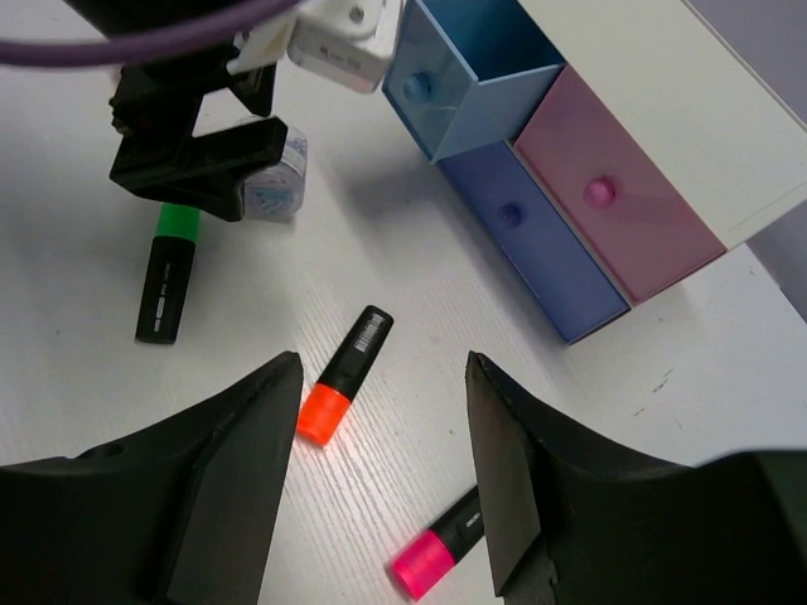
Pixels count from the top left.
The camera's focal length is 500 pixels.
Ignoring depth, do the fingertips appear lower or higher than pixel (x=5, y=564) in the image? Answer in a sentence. The fingertips are higher in the image.
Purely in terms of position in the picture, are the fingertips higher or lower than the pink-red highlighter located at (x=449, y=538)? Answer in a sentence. The fingertips are higher in the picture.
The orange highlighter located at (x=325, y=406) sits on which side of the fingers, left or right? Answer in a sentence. The side of the gripper that the orange highlighter located at (x=325, y=406) is on is the left.
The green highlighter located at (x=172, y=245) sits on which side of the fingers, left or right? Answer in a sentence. The side of the gripper that the green highlighter located at (x=172, y=245) is on is the left.
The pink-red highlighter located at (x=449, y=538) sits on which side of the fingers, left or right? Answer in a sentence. The side of the gripper that the pink-red highlighter located at (x=449, y=538) is on is the right.
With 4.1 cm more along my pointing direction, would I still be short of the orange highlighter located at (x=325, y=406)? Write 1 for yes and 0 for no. 1
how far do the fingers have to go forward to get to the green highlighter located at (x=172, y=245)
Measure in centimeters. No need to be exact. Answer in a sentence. The approach depth from the fingertips to the green highlighter located at (x=172, y=245) is about 16 cm.
